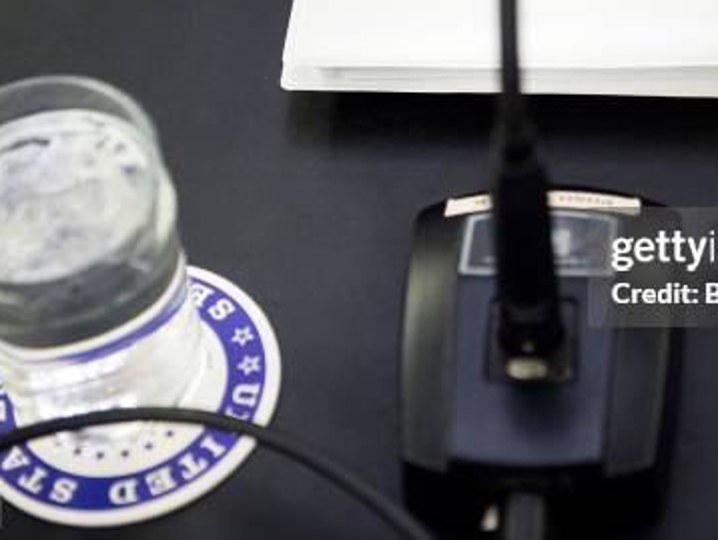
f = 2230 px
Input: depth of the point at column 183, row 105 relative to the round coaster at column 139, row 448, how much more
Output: 0.103 metres farther.
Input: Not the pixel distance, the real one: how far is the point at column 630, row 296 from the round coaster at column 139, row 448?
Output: It's about 0.153 metres.
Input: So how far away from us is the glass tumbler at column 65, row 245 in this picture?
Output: Around 0.639 metres.
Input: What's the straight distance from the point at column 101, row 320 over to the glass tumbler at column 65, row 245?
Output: Just about 0.024 metres.
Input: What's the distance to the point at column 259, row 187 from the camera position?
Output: Roughly 0.740 metres.
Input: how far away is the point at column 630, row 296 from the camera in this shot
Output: 0.654 metres, roughly.
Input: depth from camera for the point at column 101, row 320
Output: It's roughly 0.636 metres from the lens.
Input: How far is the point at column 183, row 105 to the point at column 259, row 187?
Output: I get 0.048 metres.
